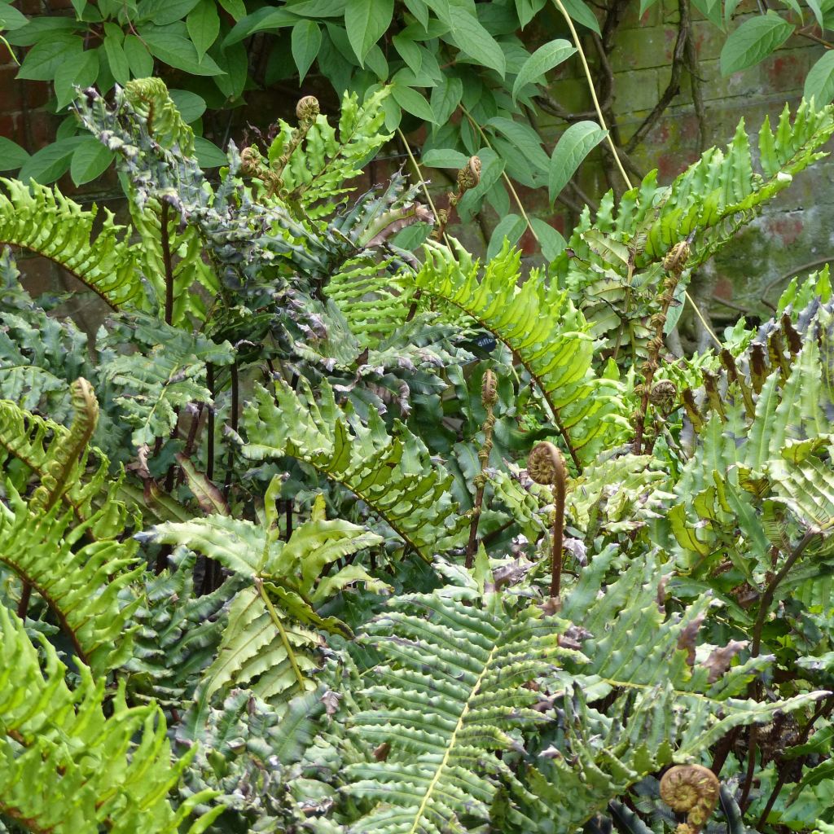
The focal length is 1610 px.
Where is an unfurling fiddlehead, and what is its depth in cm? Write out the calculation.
Pixel: (656, 340)
Edge pixels: (634, 454), (683, 240)
Size in pixels = √((683 - 634)² + (454 - 240)²) = 220 px
Real size ≈ 34.2 cm
Depth = focal length × real size / size in pixels = 1610 × 34.2 / 220 = 250.3 cm
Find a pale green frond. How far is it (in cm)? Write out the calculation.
Pixel: (357, 459)
Edge pixels: (254, 396), (464, 524)
Size in pixels = √((464 - 254)² + (524 - 396)²) = 246 px
Real size ≈ 36.8 cm
Depth = focal length × real size / size in pixels = 1610 × 36.8 / 246 = 240.8 cm
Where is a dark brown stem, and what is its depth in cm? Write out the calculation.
Pixel: (484, 463)
Edge pixels: (471, 566), (492, 373)
Size in pixels = √((492 - 471)² + (566 - 373)²) = 194 px
Real size ≈ 27.6 cm
Depth = focal length × real size / size in pixels = 1610 × 27.6 / 194 = 229.1 cm
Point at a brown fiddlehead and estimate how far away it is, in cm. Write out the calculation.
Pixel: (555, 479)
Edge pixels: (546, 442), (557, 599)
Size in pixels = √((557 - 546)² + (599 - 442)²) = 157 px
Real size ≈ 20.5 cm
Depth = focal length × real size / size in pixels = 1610 × 20.5 / 157 = 210.2 cm
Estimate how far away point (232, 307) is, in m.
2.672
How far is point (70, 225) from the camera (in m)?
2.915
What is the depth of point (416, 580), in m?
2.487
